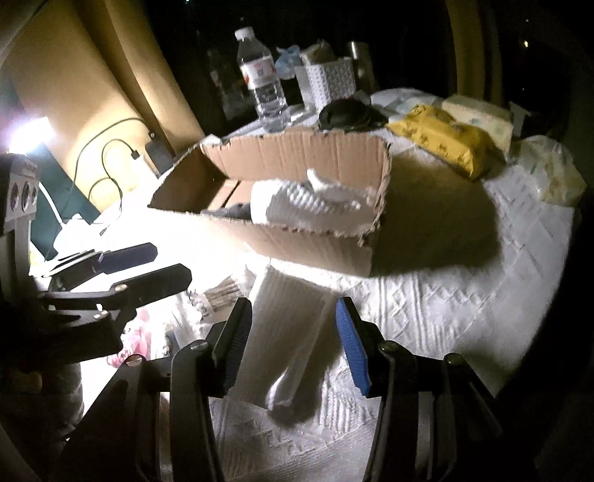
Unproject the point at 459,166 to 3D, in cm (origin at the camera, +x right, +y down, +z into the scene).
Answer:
(21.3, -9.8, 22.7)

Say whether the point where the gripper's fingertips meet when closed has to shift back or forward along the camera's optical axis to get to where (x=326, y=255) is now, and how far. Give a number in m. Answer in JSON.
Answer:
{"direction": "forward", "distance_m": 0.043}

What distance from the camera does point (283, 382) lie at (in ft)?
0.49

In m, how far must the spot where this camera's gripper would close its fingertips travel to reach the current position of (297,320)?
0.04

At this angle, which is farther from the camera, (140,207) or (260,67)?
(140,207)

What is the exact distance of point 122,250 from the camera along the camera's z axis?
15.2cm

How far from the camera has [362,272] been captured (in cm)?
18.3

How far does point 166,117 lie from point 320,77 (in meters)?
0.31

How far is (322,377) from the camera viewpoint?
0.480ft

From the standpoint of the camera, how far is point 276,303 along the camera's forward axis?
159 mm

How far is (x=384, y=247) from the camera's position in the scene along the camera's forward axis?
0.20m

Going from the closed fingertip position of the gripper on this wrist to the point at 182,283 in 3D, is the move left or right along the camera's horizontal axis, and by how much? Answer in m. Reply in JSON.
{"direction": "left", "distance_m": 0.071}

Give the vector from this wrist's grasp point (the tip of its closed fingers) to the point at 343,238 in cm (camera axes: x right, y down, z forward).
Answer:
(3.0, -3.9, 1.3)

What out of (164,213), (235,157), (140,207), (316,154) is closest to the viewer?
(164,213)

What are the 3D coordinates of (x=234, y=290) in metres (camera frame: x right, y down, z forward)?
(-0.046, 0.038, 0.171)

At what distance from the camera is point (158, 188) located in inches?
9.95

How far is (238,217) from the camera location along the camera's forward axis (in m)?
0.20

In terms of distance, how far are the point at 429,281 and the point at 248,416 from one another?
0.18 meters

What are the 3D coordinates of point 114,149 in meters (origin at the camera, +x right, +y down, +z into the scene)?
(-0.356, -0.183, 0.320)

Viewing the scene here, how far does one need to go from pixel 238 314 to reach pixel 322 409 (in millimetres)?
102

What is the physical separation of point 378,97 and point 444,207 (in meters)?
0.29

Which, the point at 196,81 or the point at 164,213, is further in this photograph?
the point at 196,81

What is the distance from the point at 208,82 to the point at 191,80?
0.04m

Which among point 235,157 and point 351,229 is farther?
point 235,157

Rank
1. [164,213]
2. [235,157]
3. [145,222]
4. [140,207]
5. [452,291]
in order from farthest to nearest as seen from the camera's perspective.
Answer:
[140,207] > [145,222] > [235,157] > [164,213] > [452,291]

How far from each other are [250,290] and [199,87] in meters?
0.47

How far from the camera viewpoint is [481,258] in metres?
0.17
